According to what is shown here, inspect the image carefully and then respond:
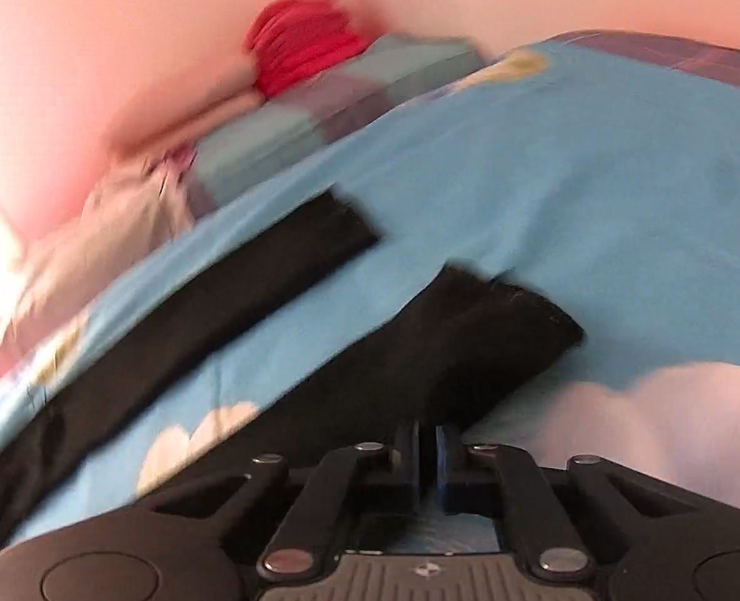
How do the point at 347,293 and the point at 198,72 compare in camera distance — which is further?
the point at 198,72

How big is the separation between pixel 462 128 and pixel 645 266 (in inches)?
9.59

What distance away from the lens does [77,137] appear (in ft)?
3.97

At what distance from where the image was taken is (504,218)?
261mm

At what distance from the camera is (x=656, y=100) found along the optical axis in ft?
0.96

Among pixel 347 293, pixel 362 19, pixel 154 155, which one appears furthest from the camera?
pixel 362 19

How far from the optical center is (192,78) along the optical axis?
1088 millimetres

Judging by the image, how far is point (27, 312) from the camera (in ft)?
2.60

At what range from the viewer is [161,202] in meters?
0.83

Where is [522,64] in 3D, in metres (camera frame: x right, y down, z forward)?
(0.162, -0.263, 0.449)

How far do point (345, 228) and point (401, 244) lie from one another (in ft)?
0.16

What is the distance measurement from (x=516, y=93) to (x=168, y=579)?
0.45 meters

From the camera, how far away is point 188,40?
1.20m

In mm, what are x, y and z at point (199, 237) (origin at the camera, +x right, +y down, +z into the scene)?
(-170, -62, 439)

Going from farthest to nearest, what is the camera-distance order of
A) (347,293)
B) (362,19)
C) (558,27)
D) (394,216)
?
(362,19) → (558,27) → (394,216) → (347,293)

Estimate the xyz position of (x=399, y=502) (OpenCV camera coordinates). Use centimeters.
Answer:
(0.5, 3.9, 8.5)

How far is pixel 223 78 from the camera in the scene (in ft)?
3.60

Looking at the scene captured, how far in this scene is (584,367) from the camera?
165 mm

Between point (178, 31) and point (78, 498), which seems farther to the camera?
point (178, 31)

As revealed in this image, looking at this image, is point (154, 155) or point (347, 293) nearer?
point (347, 293)

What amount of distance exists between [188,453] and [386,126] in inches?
14.24

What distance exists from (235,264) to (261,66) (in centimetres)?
104.0

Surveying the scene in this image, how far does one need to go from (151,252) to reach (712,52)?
93.8 cm
